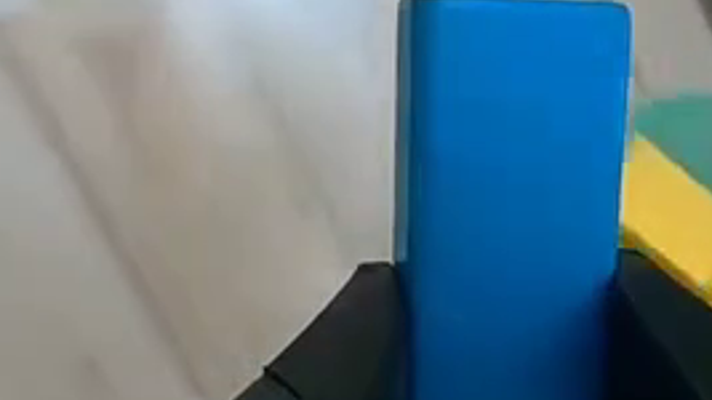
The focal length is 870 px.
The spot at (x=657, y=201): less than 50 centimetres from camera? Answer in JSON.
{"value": true}

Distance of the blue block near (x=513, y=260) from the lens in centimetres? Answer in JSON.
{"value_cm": 9.5}

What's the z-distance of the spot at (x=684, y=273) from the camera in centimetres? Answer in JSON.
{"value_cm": 30.8}

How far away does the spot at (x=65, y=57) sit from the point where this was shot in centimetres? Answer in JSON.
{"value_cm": 28.9}

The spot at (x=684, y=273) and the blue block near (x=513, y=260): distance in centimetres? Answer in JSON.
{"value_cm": 23.6}

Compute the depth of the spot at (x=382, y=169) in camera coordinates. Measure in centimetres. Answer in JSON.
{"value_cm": 31.4}

